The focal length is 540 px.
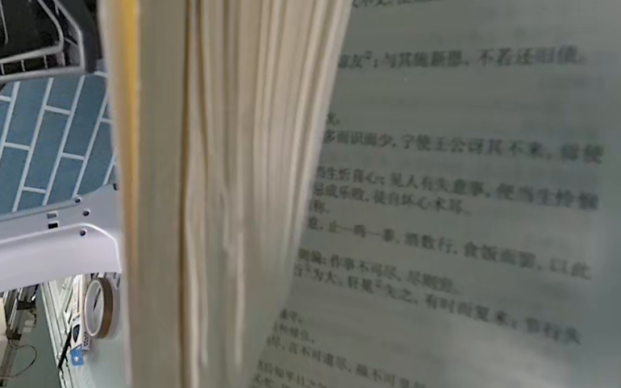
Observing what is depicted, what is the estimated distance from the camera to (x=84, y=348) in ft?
2.738

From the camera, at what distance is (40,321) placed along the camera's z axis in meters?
1.167

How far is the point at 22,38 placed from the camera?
0.530 ft

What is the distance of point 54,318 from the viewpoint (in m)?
1.013

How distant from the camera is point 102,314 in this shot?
0.791 m

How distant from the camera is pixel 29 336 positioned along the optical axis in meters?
1.181

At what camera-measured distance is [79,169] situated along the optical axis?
74.5 centimetres
